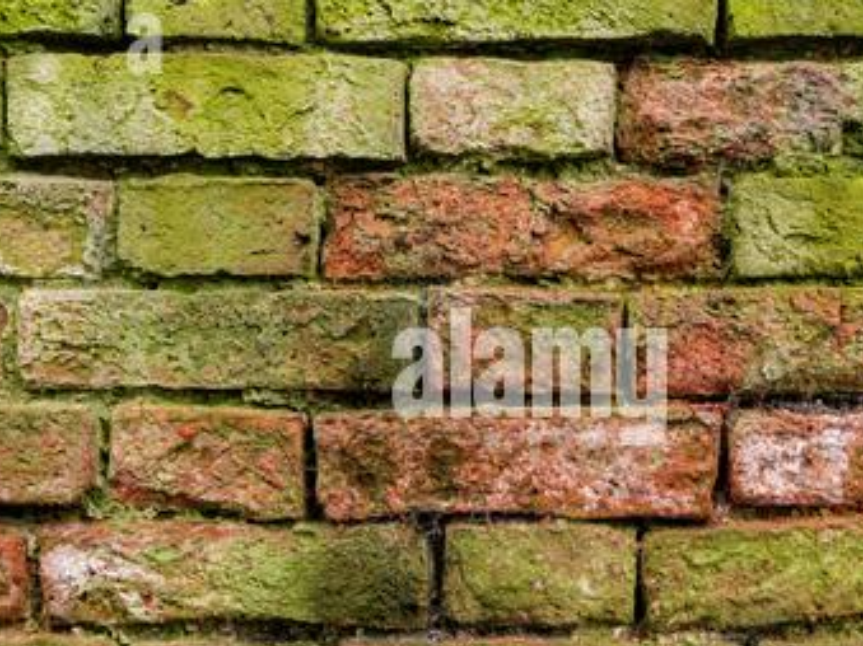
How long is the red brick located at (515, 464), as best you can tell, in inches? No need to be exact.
8

